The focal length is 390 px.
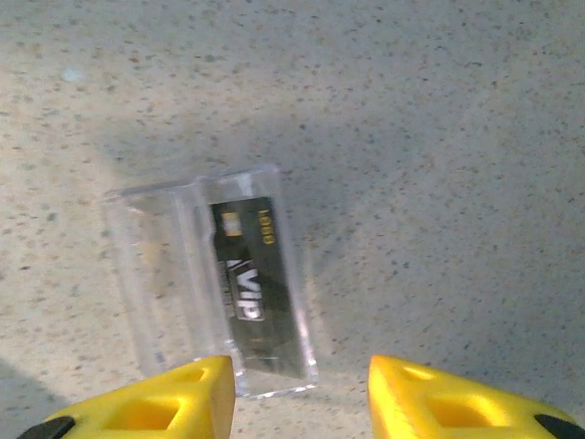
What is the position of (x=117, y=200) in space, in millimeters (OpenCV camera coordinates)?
(-93, -10, 209)

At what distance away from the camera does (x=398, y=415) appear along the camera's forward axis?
0.220 ft

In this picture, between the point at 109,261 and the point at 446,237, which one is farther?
the point at 446,237

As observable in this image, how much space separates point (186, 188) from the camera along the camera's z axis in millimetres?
212

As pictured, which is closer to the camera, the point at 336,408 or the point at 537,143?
the point at 336,408

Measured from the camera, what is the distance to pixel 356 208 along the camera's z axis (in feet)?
0.796

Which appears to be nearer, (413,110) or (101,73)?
(101,73)

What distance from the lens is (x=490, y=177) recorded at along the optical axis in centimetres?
26.5

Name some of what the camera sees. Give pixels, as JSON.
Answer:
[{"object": "clear plastic box", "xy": [209, 275]}]

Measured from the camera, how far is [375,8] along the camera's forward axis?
0.775 feet

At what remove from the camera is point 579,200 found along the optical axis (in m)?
0.285

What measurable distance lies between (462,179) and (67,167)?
0.235m

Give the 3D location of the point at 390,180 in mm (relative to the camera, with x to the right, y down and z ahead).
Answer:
(62, -24, 247)

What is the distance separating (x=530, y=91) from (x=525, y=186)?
6.4 cm

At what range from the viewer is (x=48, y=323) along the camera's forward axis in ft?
0.672

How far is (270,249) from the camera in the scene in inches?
6.82
